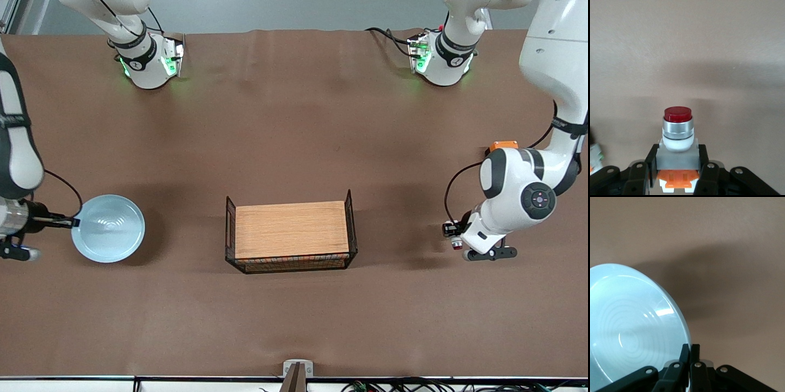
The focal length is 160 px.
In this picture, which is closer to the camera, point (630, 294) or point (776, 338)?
point (630, 294)

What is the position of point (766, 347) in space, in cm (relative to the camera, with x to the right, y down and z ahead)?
(16.3, 10.9, 30.8)

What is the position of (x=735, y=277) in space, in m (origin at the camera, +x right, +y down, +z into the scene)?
(0.086, -0.030, 0.275)

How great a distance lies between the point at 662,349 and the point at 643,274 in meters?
0.082

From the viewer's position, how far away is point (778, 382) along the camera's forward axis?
330 millimetres

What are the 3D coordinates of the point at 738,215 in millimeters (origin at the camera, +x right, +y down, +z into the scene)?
(81, -127, 243)

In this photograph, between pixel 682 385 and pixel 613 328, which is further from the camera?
pixel 613 328

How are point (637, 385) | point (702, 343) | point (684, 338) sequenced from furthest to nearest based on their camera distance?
point (702, 343) → point (684, 338) → point (637, 385)

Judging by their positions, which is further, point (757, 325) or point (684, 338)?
point (757, 325)

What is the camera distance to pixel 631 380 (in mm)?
103

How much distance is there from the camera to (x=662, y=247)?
0.282m

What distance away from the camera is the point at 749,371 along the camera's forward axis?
0.335 metres

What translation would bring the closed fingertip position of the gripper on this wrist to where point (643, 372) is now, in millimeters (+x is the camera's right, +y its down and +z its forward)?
(-34, -7, -53)

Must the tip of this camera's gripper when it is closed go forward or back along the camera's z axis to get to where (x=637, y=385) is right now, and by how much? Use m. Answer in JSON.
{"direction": "back", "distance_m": 0.064}

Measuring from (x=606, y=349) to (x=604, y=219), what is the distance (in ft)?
0.725

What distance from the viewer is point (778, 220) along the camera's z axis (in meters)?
0.234

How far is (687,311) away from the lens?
1.030ft

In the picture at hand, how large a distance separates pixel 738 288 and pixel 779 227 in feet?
0.390

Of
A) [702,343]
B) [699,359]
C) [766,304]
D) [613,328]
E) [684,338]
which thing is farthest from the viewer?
[702,343]

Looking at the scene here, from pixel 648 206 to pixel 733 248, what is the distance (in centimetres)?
15.7

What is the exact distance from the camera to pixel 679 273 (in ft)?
0.959

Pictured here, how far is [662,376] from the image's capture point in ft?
0.373

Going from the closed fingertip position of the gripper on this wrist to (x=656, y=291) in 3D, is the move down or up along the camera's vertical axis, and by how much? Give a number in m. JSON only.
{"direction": "up", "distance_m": 0.063}

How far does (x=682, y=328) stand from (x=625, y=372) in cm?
9.9

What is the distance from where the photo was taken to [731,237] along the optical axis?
255mm

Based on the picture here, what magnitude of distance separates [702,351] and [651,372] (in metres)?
0.245

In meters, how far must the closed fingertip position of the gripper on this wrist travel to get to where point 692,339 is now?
0.172
